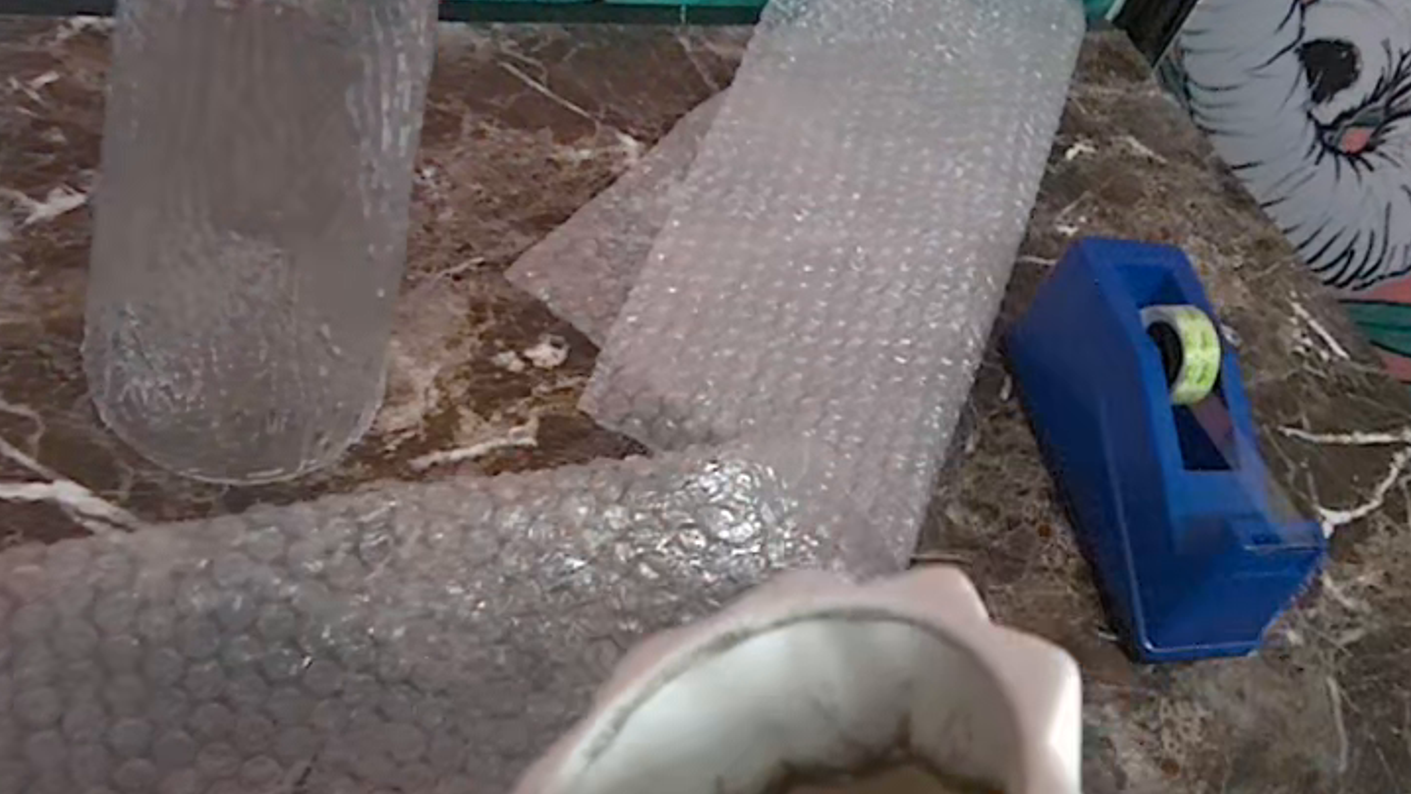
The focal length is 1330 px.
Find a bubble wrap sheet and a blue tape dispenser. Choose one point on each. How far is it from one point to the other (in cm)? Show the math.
Bubble wrap sheet: pixel (798, 340), depth ≈ 51.2 cm
Blue tape dispenser: pixel (1127, 374), depth ≈ 50.3 cm
Offset in the image plane ≈ 12.6 cm
Depth offset = 51.2 - 50.3 = 0.9 cm
Straight-line distance = √(offset in the image plane² + depth offset²) = √(12.6² + 0.9²) = 12.6 cm
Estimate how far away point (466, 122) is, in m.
0.524
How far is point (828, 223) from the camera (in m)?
0.554
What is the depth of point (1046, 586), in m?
0.504
